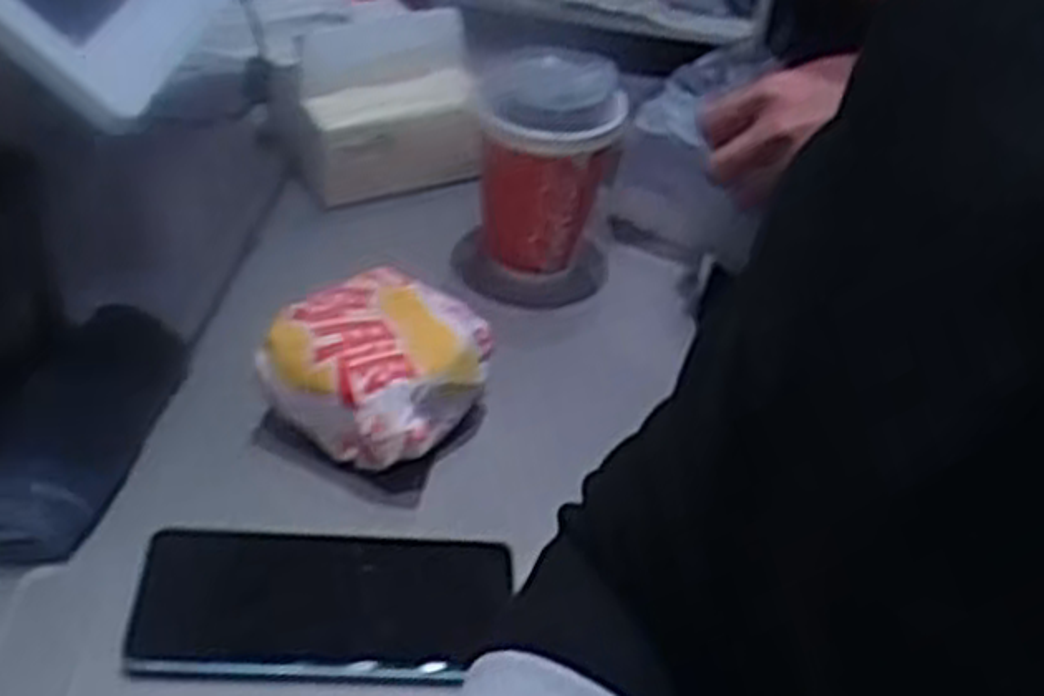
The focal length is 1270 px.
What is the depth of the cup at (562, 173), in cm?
74.3
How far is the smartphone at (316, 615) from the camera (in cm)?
54.5
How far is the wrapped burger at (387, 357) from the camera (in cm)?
63.1
